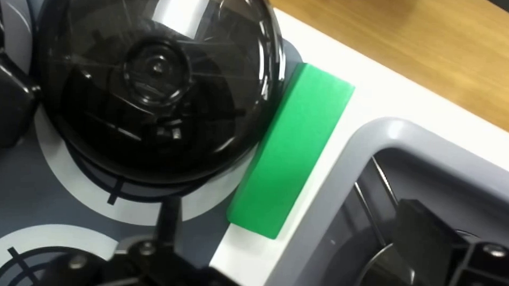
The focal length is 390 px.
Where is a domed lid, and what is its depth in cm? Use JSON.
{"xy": [105, 103], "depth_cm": 19.1}
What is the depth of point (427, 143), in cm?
21.4
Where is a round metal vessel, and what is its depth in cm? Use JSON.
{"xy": [383, 272], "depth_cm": 30.5}
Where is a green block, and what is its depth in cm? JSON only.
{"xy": [292, 152], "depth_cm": 19.9}
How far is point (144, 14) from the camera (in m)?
0.181
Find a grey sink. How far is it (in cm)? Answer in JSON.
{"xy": [340, 189], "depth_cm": 22.0}
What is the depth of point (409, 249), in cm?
14.8
